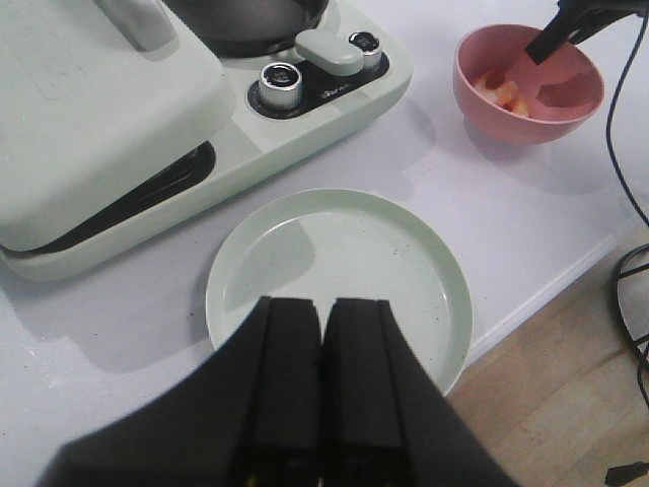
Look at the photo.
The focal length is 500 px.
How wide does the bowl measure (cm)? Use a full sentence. To fit around the bowl, the fingers should spread 13.4 centimetres.
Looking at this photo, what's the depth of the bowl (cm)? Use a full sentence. The camera is separated from the bowl by 48.2 centimetres.
